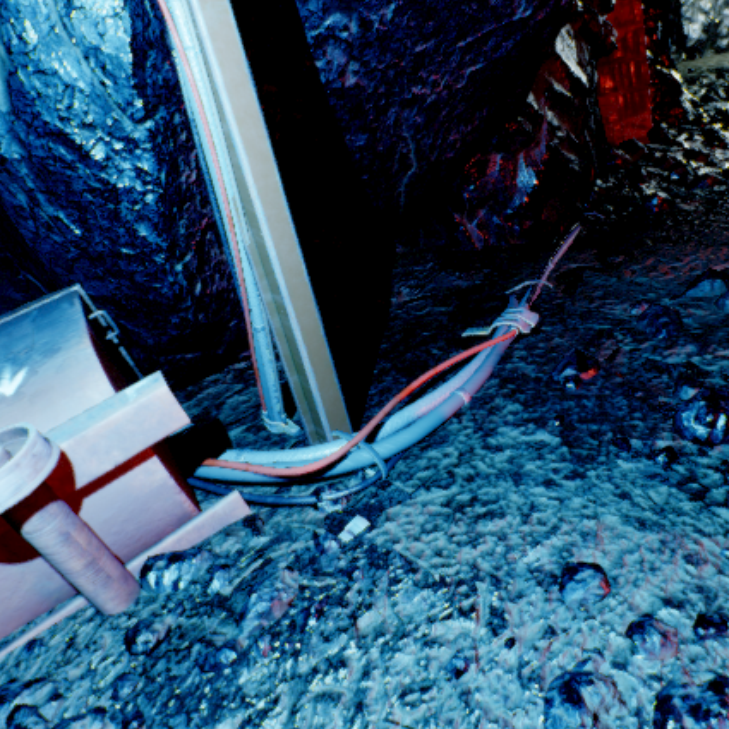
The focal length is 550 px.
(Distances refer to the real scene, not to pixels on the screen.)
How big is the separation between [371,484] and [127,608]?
2.82 feet

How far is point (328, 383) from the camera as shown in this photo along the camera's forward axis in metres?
2.23

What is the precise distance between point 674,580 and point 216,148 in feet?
6.14

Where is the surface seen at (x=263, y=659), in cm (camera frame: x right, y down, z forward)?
(-26, 79, 166)

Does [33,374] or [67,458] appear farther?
[33,374]

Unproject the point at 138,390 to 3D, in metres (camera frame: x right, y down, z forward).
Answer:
(-0.73, 0.07, 1.95)

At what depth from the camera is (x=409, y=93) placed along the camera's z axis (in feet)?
9.14

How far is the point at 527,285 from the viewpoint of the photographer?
3.35 m

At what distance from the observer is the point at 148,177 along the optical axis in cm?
236

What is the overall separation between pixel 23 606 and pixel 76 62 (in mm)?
1880

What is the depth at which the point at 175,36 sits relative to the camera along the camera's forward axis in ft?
5.42

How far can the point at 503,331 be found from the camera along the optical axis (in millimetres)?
2854

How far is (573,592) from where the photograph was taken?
146 cm

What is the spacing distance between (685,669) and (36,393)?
2041 millimetres

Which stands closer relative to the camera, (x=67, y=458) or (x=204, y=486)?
(x=67, y=458)

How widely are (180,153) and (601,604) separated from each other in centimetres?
228

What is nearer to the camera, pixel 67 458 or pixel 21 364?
pixel 67 458

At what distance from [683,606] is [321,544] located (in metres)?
1.08

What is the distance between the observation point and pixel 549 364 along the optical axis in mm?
2452

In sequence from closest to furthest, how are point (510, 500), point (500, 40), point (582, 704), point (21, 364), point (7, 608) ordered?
point (582, 704) < point (510, 500) < point (7, 608) < point (21, 364) < point (500, 40)

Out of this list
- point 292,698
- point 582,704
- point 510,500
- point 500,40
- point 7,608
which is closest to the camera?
point 582,704

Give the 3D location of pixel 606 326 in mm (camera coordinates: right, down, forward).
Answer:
(1216, -190, 2608)

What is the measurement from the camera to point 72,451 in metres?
1.85
